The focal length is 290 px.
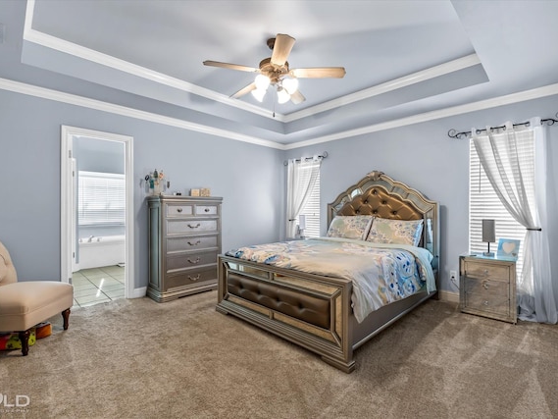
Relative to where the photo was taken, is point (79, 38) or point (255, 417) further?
point (79, 38)

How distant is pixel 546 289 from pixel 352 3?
11.2 feet

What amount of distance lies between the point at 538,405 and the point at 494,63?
9.16 feet

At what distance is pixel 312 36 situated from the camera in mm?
2825

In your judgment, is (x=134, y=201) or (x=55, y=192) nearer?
(x=55, y=192)

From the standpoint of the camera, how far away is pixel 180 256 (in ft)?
13.3

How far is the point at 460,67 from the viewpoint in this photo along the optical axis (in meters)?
3.25

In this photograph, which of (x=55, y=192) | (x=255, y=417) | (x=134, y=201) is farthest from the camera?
(x=134, y=201)

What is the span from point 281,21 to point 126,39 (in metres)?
1.55

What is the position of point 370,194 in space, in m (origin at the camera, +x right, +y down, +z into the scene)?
(1.41, -0.23, 4.56)

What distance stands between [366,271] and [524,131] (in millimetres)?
2627

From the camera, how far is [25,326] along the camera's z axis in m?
2.40

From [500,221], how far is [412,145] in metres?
1.49

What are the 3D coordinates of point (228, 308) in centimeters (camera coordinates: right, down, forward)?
(-58, 113, 332)

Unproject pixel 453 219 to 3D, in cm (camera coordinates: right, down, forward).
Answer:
(232, 13, 391)

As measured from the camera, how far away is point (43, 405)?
1839 millimetres

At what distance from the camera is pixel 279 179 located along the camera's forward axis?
20.0ft

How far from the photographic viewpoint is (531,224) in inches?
127

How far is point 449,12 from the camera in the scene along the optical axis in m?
2.45

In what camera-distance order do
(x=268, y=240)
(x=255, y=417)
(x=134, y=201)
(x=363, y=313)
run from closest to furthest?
1. (x=255, y=417)
2. (x=363, y=313)
3. (x=134, y=201)
4. (x=268, y=240)

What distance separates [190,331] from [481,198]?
377 centimetres

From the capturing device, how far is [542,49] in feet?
8.36

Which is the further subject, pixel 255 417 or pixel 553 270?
pixel 553 270
